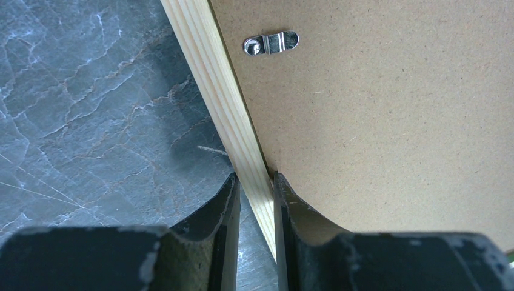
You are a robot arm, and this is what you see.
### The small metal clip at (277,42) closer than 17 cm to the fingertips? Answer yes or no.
Yes

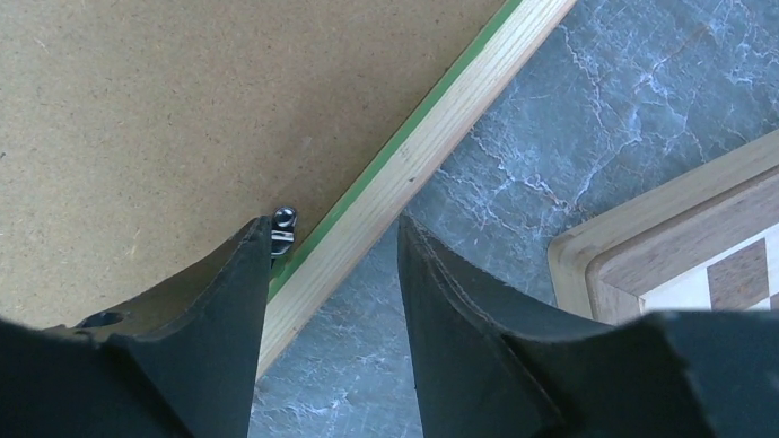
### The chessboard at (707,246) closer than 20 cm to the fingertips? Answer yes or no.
Yes

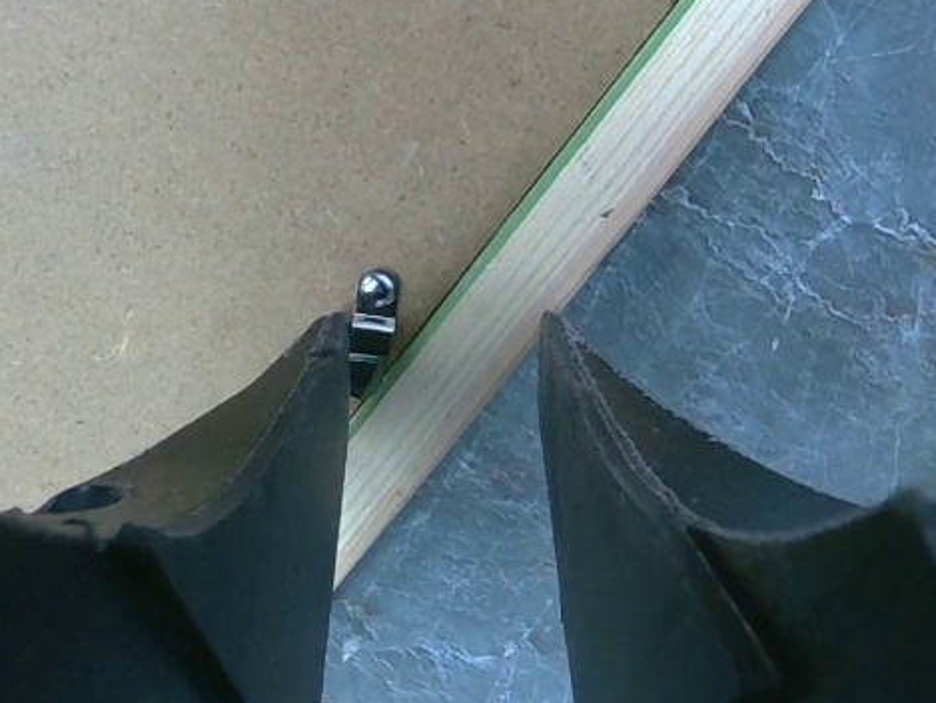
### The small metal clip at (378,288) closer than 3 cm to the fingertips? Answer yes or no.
Yes

